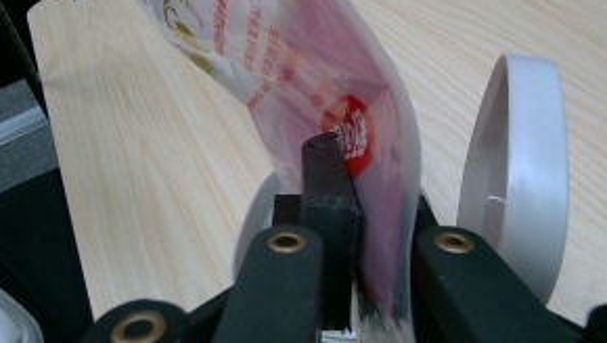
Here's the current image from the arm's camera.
Question: What is the distance between the spot at pixel column 543, row 185 and the spot at pixel column 438, row 15, measured point to point (centimeters)? Answer in a sentence.
Answer: The actual distance between the spot at pixel column 543, row 185 and the spot at pixel column 438, row 15 is close to 34.5 cm.

Question: Depth reading at the spot at pixel column 256, row 155 (centimeters)? Answer in a sentence.
Answer: As far as I can tell, the spot at pixel column 256, row 155 is 34.2 cm from the camera.

Question: Which is at less depth: the spot at pixel column 543, row 185 or the spot at pixel column 42, row 168? Answer in a sentence.
Answer: Between the spot at pixel column 543, row 185 and the spot at pixel column 42, row 168, the one that comes first in depth is the spot at pixel column 543, row 185.

Question: Say how far the spot at pixel column 151, row 47 is from the spot at pixel column 42, row 168. (in centimeters) Answer in a sentence.
Answer: Measured in 3D, the distance from the spot at pixel column 151, row 47 to the spot at pixel column 42, row 168 is 95.4 cm.

